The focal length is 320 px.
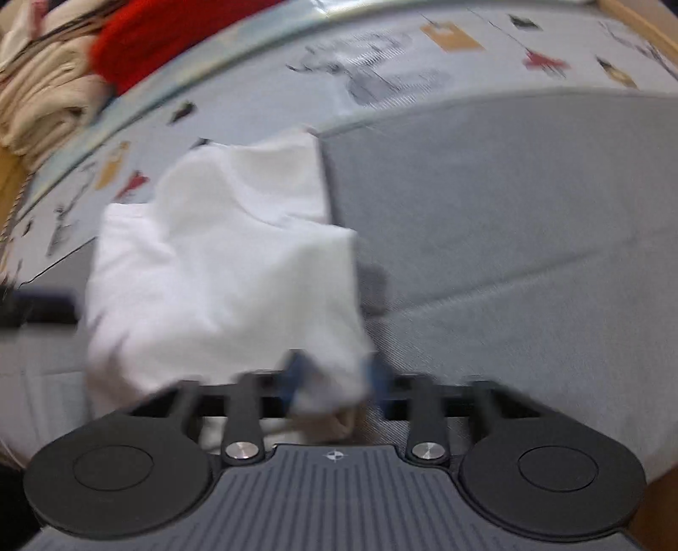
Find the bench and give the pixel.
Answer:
[631, 18]

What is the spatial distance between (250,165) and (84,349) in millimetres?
294

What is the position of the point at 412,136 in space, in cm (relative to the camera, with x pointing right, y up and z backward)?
(7.1, 13.8, -26.6)

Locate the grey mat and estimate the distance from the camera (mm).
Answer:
[508,211], 209 mm

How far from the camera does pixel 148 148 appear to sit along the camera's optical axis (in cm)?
42.8

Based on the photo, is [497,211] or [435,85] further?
[435,85]

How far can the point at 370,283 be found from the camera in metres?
0.217

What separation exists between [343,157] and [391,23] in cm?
36.0

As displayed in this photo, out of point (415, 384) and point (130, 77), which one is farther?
point (130, 77)

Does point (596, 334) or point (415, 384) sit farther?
point (596, 334)

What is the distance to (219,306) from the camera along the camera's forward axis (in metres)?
0.150

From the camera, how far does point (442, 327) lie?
0.191m

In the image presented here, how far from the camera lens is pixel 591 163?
7.93 inches

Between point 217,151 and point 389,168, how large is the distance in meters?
0.144

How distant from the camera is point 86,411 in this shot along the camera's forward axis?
245 mm

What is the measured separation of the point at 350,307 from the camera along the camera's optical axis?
14.9 cm

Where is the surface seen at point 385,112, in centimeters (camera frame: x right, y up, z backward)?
(5.1, 17.9, -29.0)

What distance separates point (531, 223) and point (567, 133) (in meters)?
0.133

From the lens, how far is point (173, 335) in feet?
0.478
